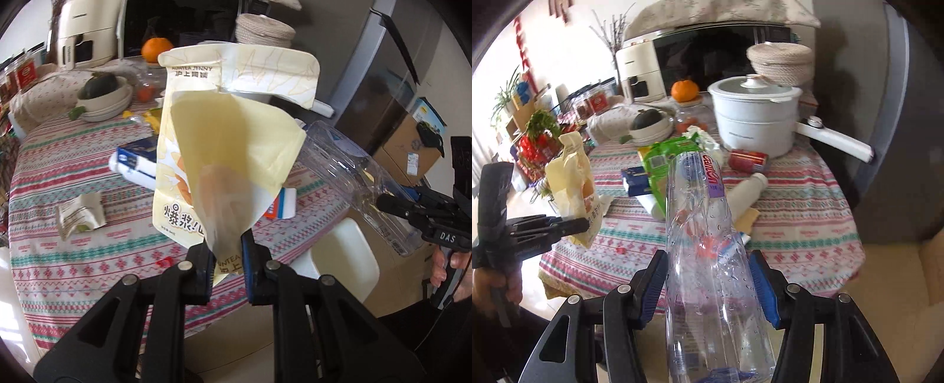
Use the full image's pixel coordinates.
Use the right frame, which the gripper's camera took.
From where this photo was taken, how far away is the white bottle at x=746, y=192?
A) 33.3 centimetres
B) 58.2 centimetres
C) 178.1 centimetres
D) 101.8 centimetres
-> A
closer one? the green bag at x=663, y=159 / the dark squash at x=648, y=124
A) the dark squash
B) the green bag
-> B
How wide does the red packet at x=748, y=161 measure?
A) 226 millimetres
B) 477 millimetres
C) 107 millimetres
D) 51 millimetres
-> D
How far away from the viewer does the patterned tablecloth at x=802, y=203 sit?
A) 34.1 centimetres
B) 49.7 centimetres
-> A
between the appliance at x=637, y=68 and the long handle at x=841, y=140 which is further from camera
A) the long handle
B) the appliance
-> B
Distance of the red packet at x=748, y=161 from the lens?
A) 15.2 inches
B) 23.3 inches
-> A
